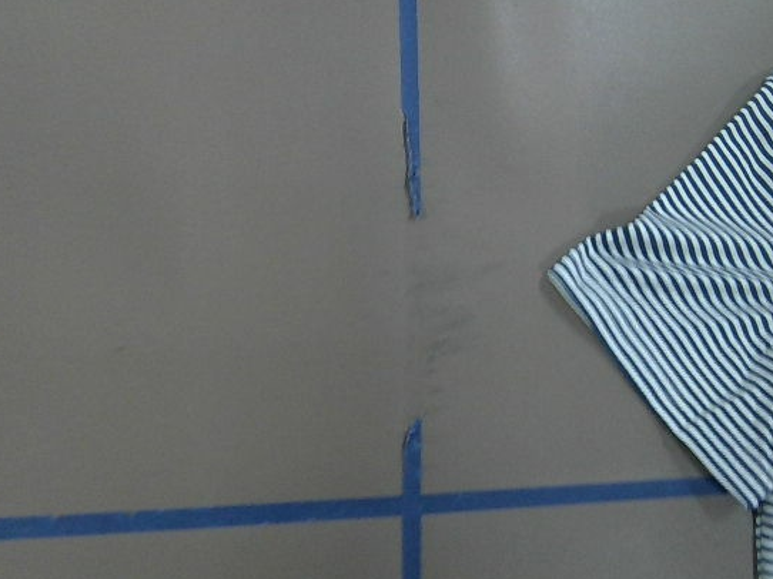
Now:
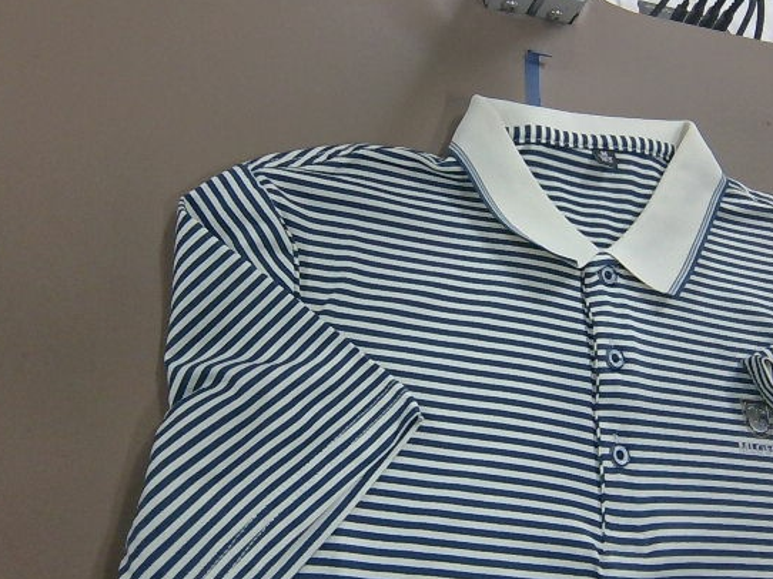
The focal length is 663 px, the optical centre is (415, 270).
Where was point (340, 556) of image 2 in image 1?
out of view
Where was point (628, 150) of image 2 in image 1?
out of view
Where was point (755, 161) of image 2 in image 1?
out of view
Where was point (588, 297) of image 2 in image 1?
out of view
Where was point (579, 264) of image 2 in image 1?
out of view
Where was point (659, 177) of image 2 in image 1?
out of view
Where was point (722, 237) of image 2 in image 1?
out of view
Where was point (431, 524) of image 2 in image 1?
out of view
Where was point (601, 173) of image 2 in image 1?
out of view
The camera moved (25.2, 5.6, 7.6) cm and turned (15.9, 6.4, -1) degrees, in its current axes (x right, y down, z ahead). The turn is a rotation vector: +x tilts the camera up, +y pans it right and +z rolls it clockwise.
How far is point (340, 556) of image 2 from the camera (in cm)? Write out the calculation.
In image 1: out of view, so can't triangulate
Depth by eye: about 28.9 cm
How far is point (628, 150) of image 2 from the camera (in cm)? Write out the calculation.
In image 1: out of view, so can't triangulate
Depth by eye: about 41.9 cm
